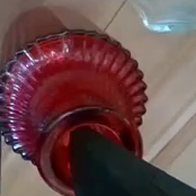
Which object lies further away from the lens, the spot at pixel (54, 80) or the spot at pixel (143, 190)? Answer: The farther one is the spot at pixel (54, 80).
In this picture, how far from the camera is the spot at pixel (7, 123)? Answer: Around 5.0 inches.
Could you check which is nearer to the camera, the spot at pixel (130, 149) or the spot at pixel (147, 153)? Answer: The spot at pixel (130, 149) is nearer the lens.
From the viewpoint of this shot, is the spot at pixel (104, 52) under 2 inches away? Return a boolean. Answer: false
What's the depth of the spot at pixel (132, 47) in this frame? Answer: The spot at pixel (132, 47) sits about 9.1 inches away.
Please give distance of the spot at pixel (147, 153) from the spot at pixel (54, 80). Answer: 5.9 inches or so.
